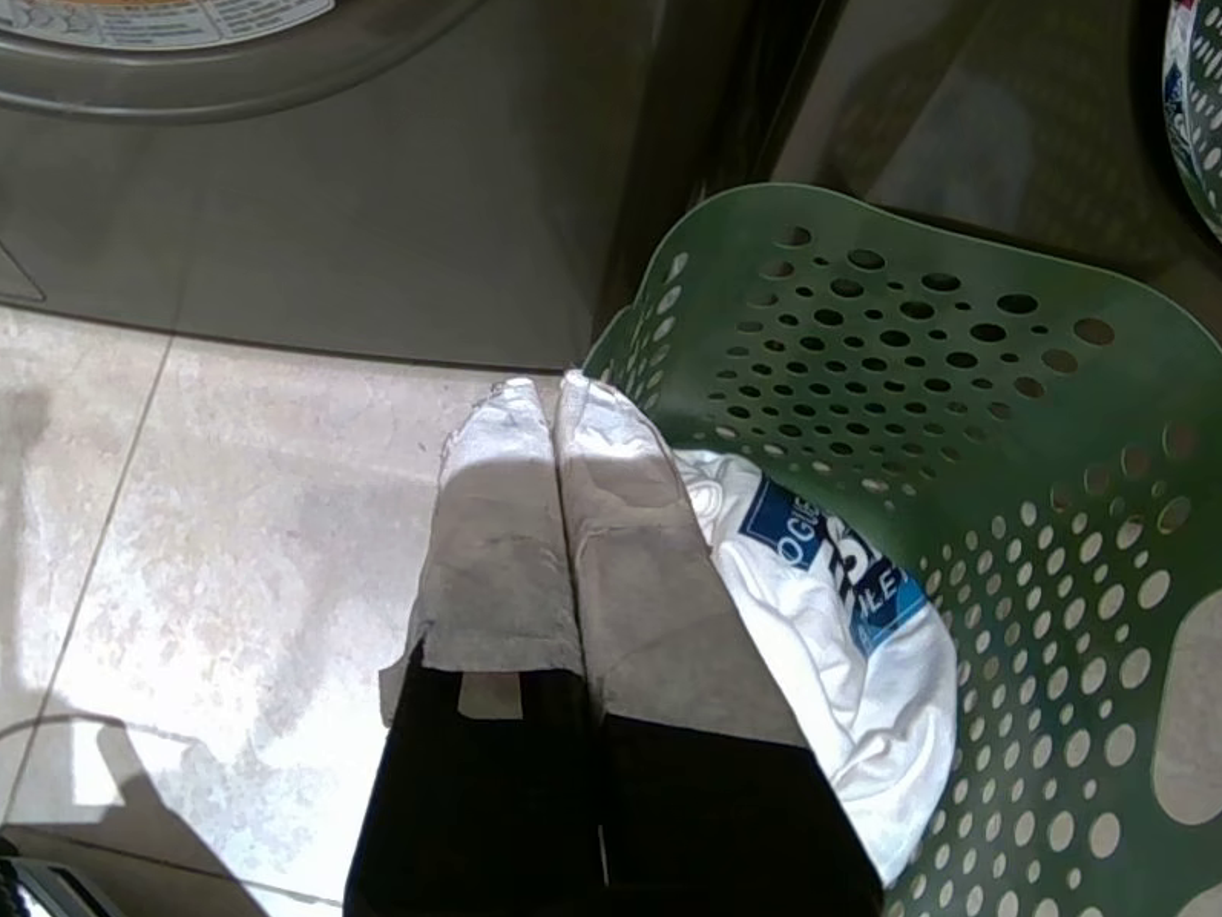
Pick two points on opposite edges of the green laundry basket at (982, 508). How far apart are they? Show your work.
Real size ≈ 33.4 cm
Endpoints: (812, 187), (1191, 901)
Apparent size = √((1191 − 812)² + (901 − 187)²) = 808 px
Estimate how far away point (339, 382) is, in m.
0.81
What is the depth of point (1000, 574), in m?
0.61
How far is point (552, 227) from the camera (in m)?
0.59
